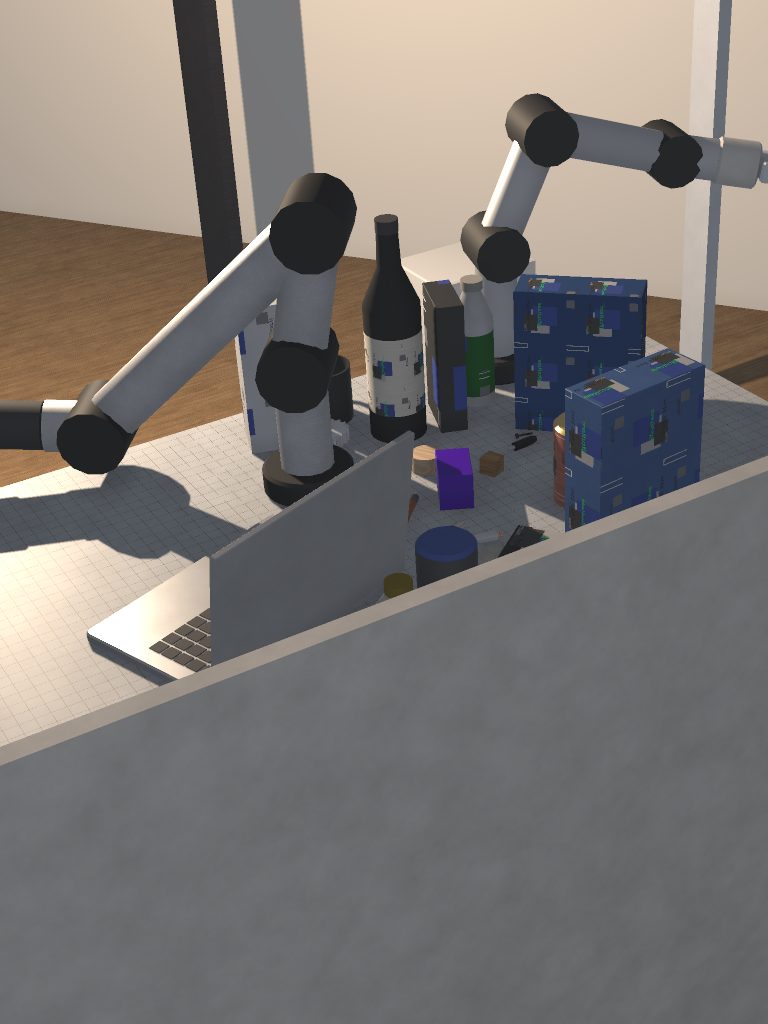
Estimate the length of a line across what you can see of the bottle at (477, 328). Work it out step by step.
Physical size ≈ 18.3 cm
Opposite edges: (474, 275), (482, 405)
Size in the image = √((482 - 474)² + (405 - 275)²) = 130 px
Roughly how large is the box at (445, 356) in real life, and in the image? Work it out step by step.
Physical size ≈ 20.0 cm
Opposite edges: (442, 280), (449, 431)
Size in the image = √((449 - 442)² + (431 - 280)²) = 151 px
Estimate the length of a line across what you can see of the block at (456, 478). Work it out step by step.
Physical size ≈ 4.4 cm
Opposite edges: (436, 480), (472, 477)
Size in the image = √((472 - 436)² + (480 - 477)²) = 36 px
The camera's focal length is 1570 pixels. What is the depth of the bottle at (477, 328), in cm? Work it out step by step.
Depth = focal length · physical size / size in the image = 1570 · 18.3 / 130 = 221.0 cm
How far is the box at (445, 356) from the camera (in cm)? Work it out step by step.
Depth = focal length · physical size / size in the image = 1570 · 20.0 / 151 = 207.9 cm
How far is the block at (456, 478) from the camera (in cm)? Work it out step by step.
Depth = focal length · physical size / size in the image = 1570 · 4.4 / 36 = 191.9 cm
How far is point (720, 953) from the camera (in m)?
1.679
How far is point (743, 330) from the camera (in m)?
4.346
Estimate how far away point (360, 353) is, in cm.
436.3
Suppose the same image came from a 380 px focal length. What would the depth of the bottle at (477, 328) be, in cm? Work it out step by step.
Depth = focal length · physical size / size in the image = 380 · 18.3 / 130 = 53.5 cm
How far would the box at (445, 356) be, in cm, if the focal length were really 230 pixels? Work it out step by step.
Depth = focal length · physical size / size in the image = 230 · 20.0 / 151 = 30.5 cm
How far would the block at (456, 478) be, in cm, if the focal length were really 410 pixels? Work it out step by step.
Depth = focal length · physical size / size in the image = 410 · 4.4 / 36 = 50.1 cm
